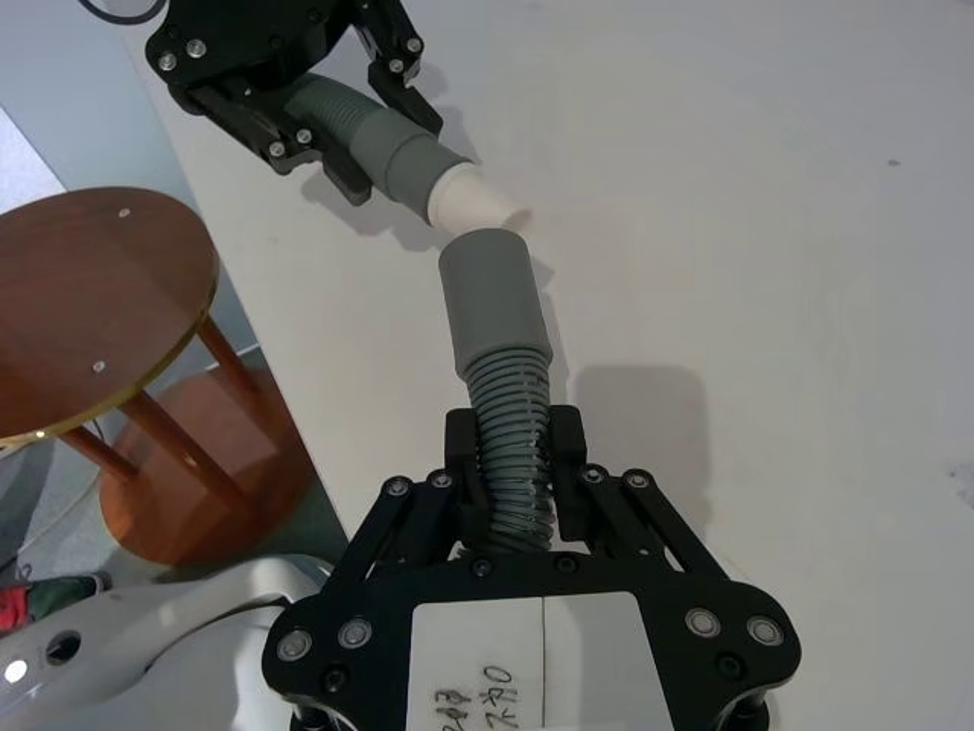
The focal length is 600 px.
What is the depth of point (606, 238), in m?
0.29
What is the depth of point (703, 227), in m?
0.29
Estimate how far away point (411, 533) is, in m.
0.14
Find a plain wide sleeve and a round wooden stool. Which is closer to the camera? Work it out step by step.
Plain wide sleeve: pixel (490, 305), depth ~ 17.0 cm
Round wooden stool: pixel (92, 305), depth ~ 68.7 cm
Depths: 17.0 < 68.7
Answer: plain wide sleeve
